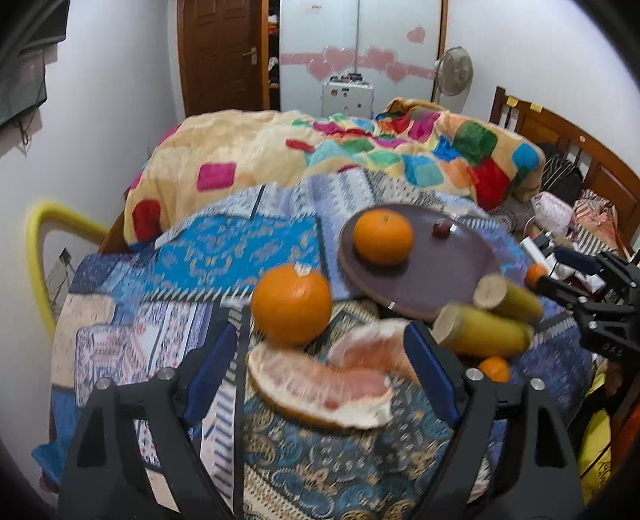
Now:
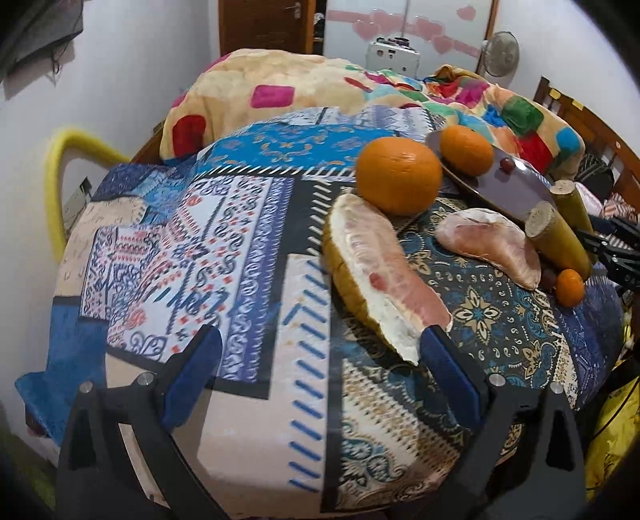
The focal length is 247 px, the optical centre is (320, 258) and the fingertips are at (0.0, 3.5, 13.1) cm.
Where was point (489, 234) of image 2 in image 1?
[384, 350]
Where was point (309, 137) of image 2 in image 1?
[230, 249]
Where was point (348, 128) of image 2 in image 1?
[268, 229]
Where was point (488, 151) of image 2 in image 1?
[404, 237]
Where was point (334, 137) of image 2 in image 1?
[252, 245]
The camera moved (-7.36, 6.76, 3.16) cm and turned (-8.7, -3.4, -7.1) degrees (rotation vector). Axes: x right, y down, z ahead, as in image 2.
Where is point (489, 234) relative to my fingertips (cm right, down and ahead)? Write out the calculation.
Same point in image 1: (384, 350)
Lens distortion: too large to triangulate
Depth by eye ≈ 15.2 cm
Right of the camera ≈ 12.6 cm
Down from the camera ≈ -1.8 cm
Offset = (right, down, depth) - fingertips = (12.6, -1.8, 15.2) - (0.0, 3.5, 13.1) = (12.6, -5.3, 2.1) cm
If I closed now, would that point be between the fingertips? no
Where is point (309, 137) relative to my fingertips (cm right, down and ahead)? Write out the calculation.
Same point in image 1: (230, 249)
Lens distortion: too large to triangulate
Depth by eye ≈ 24.9 cm
Right of the camera ≈ -1.3 cm
Down from the camera ≈ -13.3 cm
Offset = (right, down, depth) - fingertips = (-1.3, -13.3, 24.9) - (0.0, 3.5, 13.1) = (-1.3, -16.8, 11.8) cm
If I closed now, would that point be between the fingertips? no
